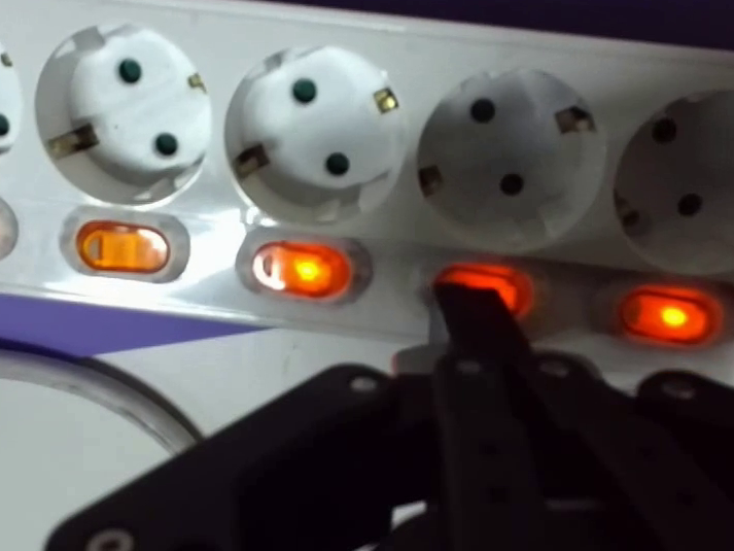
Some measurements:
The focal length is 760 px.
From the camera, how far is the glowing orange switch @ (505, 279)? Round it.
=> 0.17 meters.
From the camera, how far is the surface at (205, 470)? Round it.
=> 0.10 meters.
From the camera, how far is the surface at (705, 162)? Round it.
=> 0.18 meters.
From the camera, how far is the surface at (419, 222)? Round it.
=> 0.17 meters.
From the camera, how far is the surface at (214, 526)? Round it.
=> 0.09 meters.
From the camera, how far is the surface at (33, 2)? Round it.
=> 0.15 meters.
